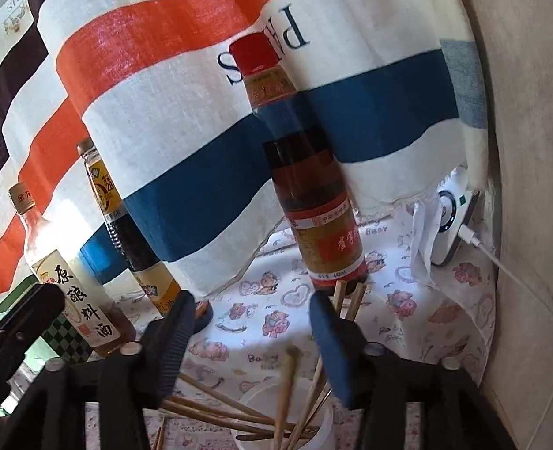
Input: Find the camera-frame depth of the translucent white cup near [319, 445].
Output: The translucent white cup near [319, 445] sits 17.2 centimeters from the camera.
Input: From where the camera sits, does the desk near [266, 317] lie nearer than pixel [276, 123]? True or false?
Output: false
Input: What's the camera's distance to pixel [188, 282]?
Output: Along the camera's viewing axis, pixel [188, 282] is 21.5 centimeters out.
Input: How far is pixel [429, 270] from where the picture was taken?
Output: Pixel [429, 270] lies at roughly 22.0 centimeters from the camera.
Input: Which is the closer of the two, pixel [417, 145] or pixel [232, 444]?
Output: Of pixel [417, 145] and pixel [232, 444], the camera is closer to pixel [417, 145].
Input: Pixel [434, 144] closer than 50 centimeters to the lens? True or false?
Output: true
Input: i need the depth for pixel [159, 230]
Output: Looking through the camera, pixel [159, 230] is about 19.4 centimeters away.
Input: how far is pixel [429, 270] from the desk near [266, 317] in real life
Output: The actual distance between the desk near [266, 317] and pixel [429, 270] is close to 16.8 centimeters.
